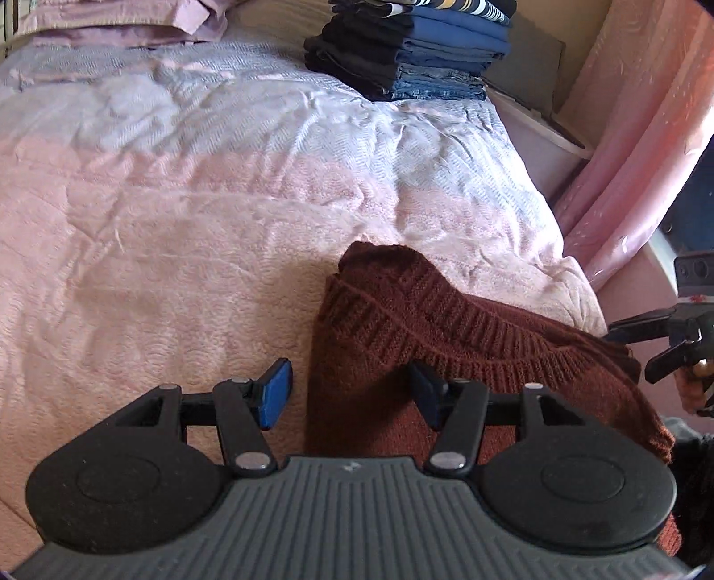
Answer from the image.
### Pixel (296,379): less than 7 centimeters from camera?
No

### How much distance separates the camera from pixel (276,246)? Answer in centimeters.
Around 22.0 centimeters.

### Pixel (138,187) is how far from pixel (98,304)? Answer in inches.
My estimate is 5.4 inches.

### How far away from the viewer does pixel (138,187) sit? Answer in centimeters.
It's roughly 25.6 centimeters from the lens.

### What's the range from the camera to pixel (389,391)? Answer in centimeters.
Close to 14.1 centimeters.

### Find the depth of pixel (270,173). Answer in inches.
Maybe 11.0 inches.

